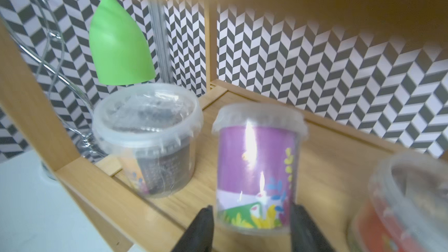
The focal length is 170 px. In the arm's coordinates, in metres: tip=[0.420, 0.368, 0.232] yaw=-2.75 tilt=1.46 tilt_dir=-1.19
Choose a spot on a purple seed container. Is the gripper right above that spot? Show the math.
Purple seed container: at (258, 167)
Going straight down, the gripper lands at: (243, 212)
Error right in the image ≈ 0.006 m
Error up in the image ≈ 0.013 m
Image right, in the arm's axes = (cos(yaw), sin(yaw)) = (cos(-2.75), sin(-2.75)) = (-0.924, -0.382)
Image up, in the arm's axes = (-sin(yaw), cos(yaw)) = (0.382, -0.924)
Move = error right · image right + error up · image up = 0.006 · (-0.924, -0.382) + 0.013 · (0.382, -0.924) = (-0.001, -0.014) m
Goal = tip + move = (0.420, 0.368) + (-0.001, -0.014) = (0.419, 0.354) m
Distance to move = √((-0.001)² + (-0.014)²) = 0.014 m
Lined up (within 0.02 m)? 0.014 < 0.02, so yes
